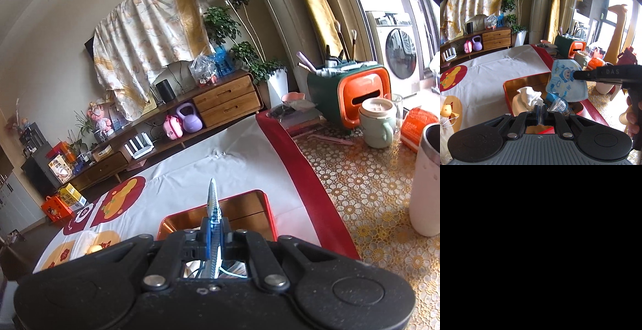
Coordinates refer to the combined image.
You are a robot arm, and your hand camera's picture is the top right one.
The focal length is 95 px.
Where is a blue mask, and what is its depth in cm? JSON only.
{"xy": [565, 81], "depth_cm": 18.8}
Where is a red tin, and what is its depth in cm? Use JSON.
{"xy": [527, 81], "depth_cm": 31.5}
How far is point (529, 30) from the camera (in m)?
1.609
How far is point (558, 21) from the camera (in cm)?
135.8
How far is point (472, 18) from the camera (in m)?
1.043
